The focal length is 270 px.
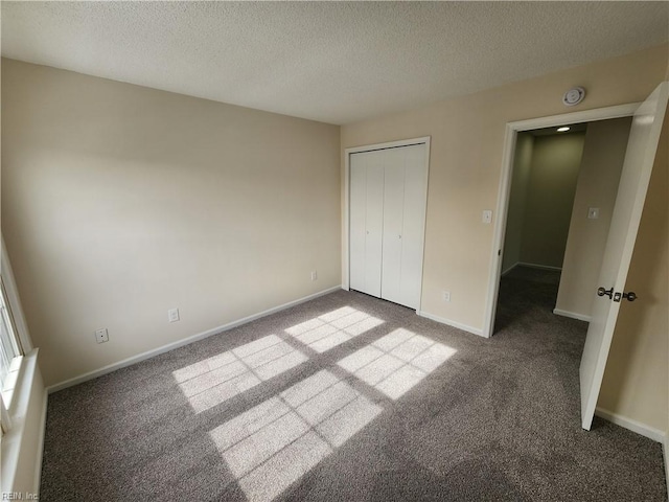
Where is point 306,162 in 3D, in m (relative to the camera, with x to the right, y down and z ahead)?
(-0.34, -1.08, 3.36)

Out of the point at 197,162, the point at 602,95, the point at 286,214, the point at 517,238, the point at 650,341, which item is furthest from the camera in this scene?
the point at 517,238

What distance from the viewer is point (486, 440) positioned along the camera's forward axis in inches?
63.5

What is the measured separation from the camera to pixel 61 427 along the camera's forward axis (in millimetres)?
1748

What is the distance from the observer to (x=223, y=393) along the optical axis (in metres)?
2.03

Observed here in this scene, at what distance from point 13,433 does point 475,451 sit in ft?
7.60

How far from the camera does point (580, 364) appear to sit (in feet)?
7.36

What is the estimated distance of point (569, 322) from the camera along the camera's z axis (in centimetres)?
302

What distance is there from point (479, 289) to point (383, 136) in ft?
6.56

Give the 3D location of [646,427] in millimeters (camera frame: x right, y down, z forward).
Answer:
(1869, 1055, 1642)

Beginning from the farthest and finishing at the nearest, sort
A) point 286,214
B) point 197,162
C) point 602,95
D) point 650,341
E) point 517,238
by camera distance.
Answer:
point 517,238 > point 286,214 > point 197,162 > point 602,95 > point 650,341

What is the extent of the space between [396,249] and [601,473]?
2.39m

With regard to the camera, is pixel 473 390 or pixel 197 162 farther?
pixel 197 162

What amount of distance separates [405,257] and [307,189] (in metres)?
1.47

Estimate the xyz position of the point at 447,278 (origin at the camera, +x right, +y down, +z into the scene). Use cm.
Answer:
(122, 30, 294)

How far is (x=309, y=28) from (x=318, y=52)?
0.84ft

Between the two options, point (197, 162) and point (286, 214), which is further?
point (286, 214)

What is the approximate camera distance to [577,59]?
6.06 feet

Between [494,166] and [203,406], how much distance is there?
3027mm

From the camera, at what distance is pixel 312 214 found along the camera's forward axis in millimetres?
3549

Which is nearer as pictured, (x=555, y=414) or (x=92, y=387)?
(x=555, y=414)

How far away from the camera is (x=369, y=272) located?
12.5ft

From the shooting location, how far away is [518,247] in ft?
17.1
